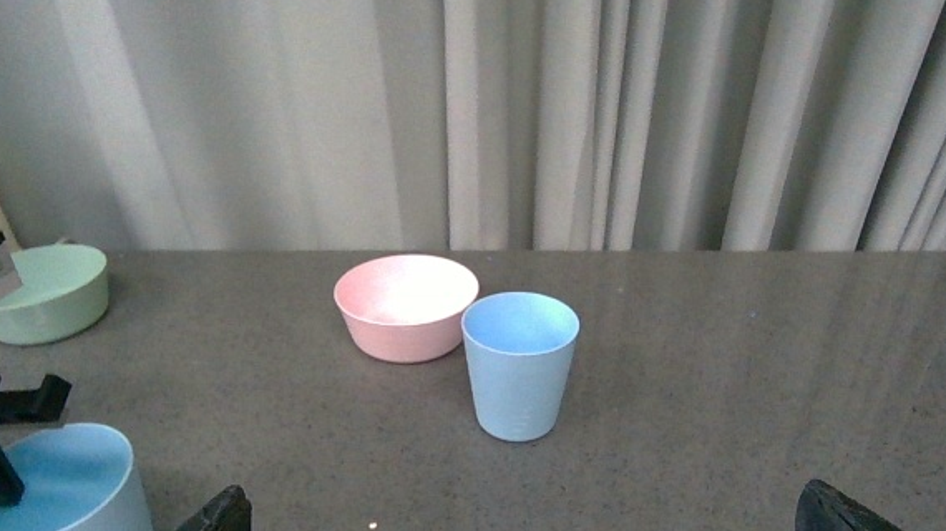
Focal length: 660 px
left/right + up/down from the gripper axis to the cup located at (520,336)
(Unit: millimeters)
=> 29 millimeters right; 160 millimeters down
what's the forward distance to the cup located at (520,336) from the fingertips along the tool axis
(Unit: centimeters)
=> 34.5 centimeters
